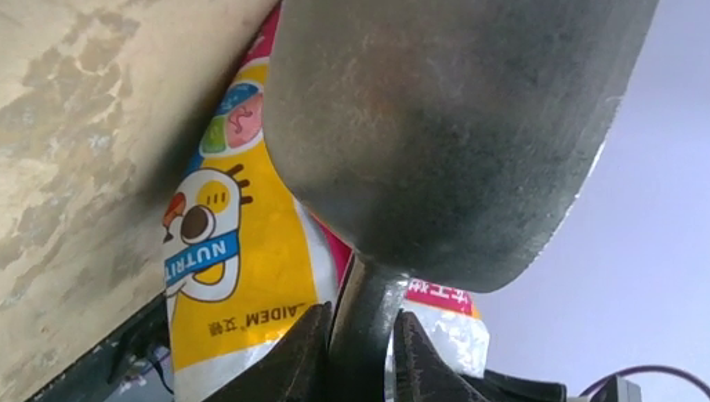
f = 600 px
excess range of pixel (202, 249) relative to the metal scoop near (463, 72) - 29 cm
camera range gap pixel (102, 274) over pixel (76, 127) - 15 cm
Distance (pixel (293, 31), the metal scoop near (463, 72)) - 3 cm
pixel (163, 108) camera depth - 38 cm
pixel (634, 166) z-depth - 80 cm
